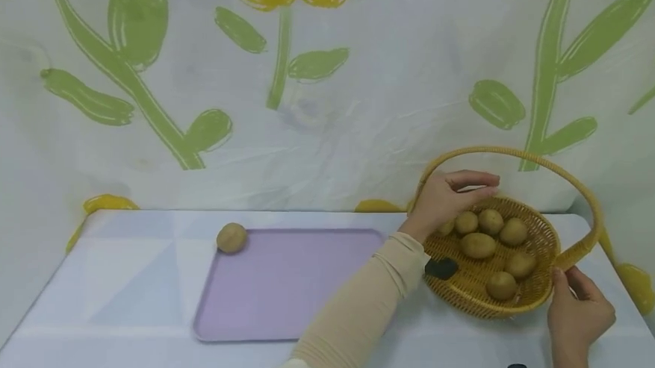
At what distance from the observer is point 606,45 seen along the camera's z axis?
45.2 centimetres

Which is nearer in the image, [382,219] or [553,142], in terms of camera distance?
[553,142]

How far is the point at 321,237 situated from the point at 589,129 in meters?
0.54

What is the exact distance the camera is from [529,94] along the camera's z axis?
50.2cm

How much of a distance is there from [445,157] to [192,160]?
16.91 inches

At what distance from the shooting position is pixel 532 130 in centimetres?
55.3

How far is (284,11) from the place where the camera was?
1.496 ft

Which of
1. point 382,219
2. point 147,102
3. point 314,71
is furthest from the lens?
point 382,219

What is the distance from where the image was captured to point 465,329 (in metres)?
0.52

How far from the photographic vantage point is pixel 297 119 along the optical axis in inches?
22.59

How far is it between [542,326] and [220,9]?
68.1cm

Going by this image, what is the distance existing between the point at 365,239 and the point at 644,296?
1.661 feet

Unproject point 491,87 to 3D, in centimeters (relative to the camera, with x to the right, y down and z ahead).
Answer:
(24.7, -16.2, 50.1)

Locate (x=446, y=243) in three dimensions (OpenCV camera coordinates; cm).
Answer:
(22.2, 12.5, 63.0)

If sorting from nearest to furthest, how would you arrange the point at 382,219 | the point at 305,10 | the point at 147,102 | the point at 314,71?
the point at 305,10 < the point at 314,71 < the point at 147,102 < the point at 382,219

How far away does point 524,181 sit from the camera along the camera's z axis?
635mm

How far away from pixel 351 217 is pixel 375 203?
2.36 inches

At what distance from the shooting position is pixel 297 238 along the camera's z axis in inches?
27.05

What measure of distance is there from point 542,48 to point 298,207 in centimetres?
51.3

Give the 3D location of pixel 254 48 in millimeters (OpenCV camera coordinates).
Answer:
(-97, -206, 499)

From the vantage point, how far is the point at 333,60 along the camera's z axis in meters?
0.50

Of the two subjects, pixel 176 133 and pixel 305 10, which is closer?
pixel 305 10

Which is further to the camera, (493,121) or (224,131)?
(224,131)
